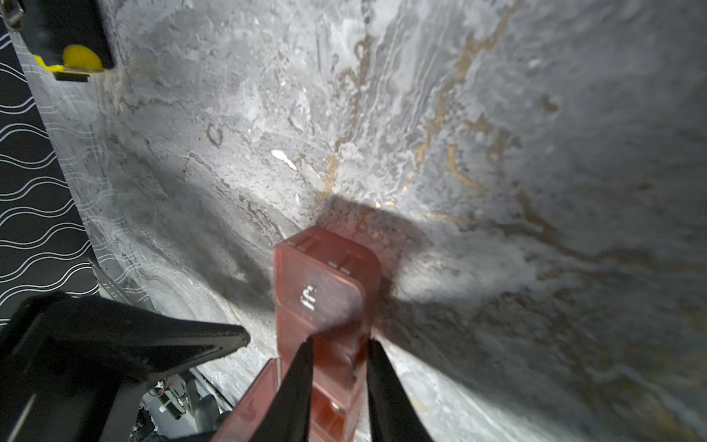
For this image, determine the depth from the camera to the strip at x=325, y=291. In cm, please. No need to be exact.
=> Approximately 8cm.
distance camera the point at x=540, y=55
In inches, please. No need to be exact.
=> That's 2in.
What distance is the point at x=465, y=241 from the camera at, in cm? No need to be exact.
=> Around 7cm.
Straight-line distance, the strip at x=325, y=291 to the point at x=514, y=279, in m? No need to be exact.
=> Just about 0.06m.
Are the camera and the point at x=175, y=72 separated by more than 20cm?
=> no
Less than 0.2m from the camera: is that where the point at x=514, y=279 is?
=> yes
